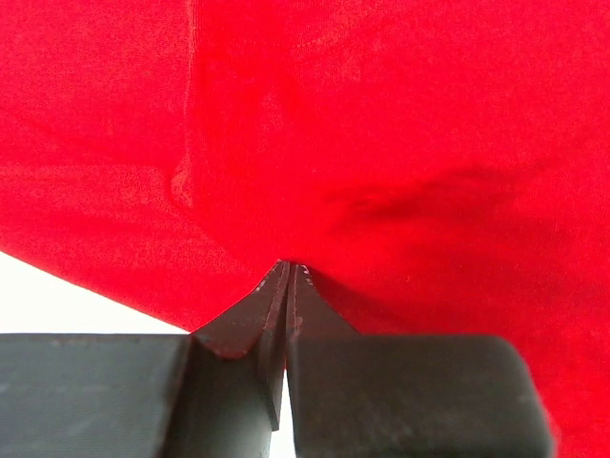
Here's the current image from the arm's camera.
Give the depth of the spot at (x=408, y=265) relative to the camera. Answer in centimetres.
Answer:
Somewhere near 13.7 cm.
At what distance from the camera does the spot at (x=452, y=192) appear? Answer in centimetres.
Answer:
Approximately 12.6 cm.
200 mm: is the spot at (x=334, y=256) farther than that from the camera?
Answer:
No.
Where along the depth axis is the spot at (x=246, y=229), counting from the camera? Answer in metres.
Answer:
It's about 0.150 m away.
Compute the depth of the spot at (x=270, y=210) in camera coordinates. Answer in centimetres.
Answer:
It's about 14.5 cm away.
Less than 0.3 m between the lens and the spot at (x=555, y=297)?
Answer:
Yes.
